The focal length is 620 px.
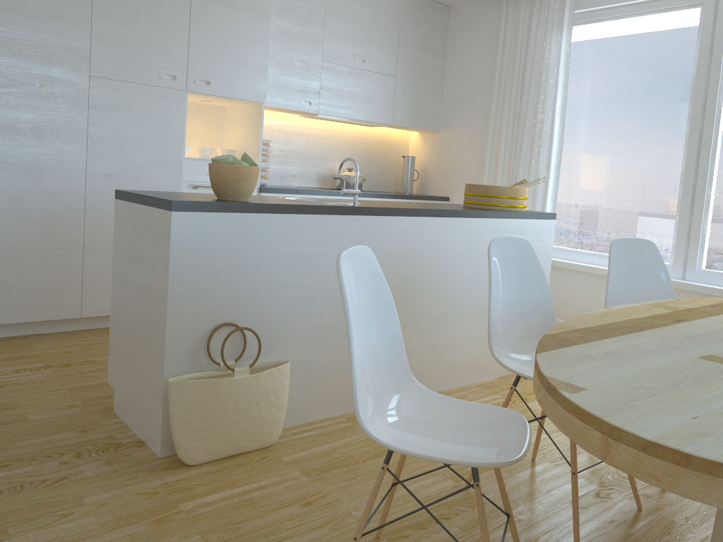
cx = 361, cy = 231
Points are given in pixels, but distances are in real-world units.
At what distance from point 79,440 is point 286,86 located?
3.09m

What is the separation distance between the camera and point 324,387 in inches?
109

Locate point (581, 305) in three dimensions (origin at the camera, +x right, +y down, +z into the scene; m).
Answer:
(1.67, 0.57, 4.75)

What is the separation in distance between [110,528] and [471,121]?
4515mm

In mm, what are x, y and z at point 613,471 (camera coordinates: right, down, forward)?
(996, 948, 2465)

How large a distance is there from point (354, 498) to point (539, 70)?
386cm

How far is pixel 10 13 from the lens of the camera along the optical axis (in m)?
3.38

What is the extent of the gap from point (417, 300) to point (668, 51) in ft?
9.05

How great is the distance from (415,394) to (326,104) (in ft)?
11.8

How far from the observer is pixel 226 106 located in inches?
191

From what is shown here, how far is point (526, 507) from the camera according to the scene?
2137 millimetres

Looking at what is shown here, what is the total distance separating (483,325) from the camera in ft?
11.2

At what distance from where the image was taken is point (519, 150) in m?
5.07

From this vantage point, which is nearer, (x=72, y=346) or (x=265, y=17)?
(x=72, y=346)

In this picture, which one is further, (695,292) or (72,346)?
(695,292)

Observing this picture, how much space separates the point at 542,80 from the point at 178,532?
13.8 ft

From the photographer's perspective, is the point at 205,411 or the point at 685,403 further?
the point at 205,411

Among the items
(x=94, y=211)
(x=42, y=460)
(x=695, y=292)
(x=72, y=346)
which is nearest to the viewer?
(x=42, y=460)

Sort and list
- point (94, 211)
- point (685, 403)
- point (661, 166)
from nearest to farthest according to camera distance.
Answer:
point (685, 403) → point (94, 211) → point (661, 166)

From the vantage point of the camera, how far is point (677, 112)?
14.1 feet

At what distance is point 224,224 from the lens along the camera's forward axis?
235 centimetres

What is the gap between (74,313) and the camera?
12.4 ft

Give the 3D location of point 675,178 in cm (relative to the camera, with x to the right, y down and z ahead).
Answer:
(216, -36, 431)
